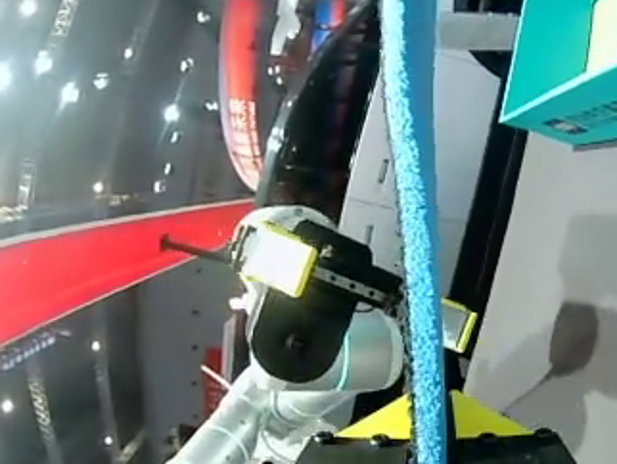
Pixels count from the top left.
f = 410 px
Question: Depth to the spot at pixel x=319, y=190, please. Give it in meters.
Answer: around 2.772 m

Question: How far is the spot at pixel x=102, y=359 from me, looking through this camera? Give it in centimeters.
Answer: around 572.7 cm

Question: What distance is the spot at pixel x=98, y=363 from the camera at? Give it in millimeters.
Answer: around 5637 mm

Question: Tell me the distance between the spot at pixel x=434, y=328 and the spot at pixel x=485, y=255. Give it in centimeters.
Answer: around 262.6 cm

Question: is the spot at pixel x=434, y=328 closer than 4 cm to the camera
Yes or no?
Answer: no

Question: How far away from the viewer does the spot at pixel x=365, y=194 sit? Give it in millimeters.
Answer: around 2542 mm

